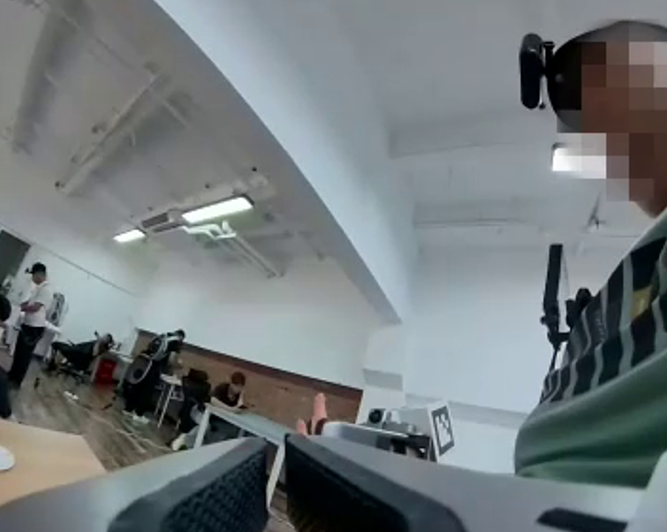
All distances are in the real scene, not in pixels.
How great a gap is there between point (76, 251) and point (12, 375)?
10.608 feet

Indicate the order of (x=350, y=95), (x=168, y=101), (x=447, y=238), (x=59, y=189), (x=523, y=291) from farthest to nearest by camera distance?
(x=59, y=189)
(x=447, y=238)
(x=523, y=291)
(x=168, y=101)
(x=350, y=95)

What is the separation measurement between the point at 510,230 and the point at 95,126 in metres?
4.986

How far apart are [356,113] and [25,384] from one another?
4942 mm

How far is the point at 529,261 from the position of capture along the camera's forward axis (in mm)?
2857

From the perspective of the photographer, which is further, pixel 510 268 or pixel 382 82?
pixel 510 268

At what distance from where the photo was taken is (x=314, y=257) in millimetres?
4146

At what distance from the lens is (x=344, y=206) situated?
1.746 metres

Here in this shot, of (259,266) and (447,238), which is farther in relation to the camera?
(259,266)

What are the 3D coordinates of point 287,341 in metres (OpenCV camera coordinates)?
(-0.591, 1.007, 3.713)

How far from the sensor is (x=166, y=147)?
3.045 meters

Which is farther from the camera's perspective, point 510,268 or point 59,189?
point 59,189

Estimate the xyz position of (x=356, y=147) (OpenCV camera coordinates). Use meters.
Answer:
(0.174, -0.821, 1.961)

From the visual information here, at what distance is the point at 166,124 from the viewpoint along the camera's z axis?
8.954 ft

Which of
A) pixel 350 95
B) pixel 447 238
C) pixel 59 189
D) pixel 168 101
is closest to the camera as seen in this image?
pixel 350 95

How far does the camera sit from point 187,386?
333.3cm

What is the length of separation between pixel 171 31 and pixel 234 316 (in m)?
4.036

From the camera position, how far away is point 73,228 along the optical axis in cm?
442.7

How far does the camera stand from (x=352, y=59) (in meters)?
1.927

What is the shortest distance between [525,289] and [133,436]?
4.739 meters

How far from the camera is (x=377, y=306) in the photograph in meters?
2.698

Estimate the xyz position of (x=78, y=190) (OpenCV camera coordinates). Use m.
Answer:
(-4.891, -1.635, 4.211)

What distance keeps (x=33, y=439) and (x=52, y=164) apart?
5.819m
